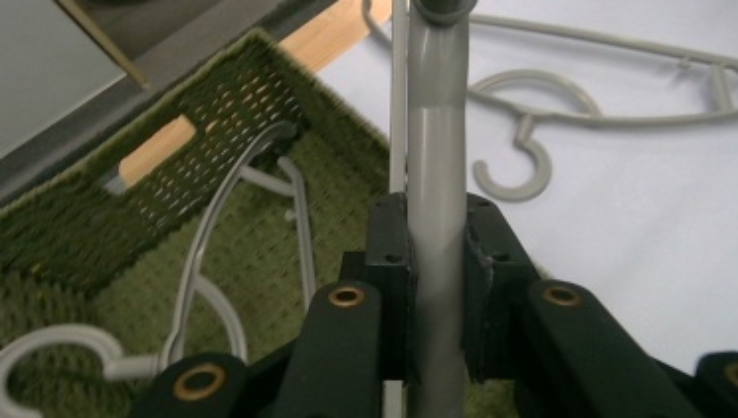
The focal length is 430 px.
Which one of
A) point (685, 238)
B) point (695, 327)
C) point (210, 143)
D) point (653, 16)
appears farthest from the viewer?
point (653, 16)

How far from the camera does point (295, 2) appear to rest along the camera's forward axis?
1.445m

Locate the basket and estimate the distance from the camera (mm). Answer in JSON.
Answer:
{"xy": [214, 264], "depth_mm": 374}

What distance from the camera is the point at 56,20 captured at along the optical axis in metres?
1.133

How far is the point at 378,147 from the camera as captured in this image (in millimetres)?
274

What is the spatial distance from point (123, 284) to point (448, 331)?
37.3cm

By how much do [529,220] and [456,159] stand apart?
0.905 feet

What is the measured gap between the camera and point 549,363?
0.062 metres

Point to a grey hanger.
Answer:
(436, 185)

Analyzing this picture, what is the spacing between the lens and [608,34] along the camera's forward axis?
41.1 cm

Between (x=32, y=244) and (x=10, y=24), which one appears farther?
(x=10, y=24)

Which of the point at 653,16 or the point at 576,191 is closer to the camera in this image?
the point at 576,191

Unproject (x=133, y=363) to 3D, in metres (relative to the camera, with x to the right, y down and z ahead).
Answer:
(-0.139, 0.091, 0.260)

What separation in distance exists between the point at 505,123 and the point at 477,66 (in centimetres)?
7.5

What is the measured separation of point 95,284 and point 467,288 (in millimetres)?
391

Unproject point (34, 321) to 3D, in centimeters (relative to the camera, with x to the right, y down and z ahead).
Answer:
(-22.6, 7.6, 30.0)

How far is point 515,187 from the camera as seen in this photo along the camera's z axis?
360 millimetres

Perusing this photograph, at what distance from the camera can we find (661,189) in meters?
0.336

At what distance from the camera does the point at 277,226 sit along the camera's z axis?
37.8 centimetres
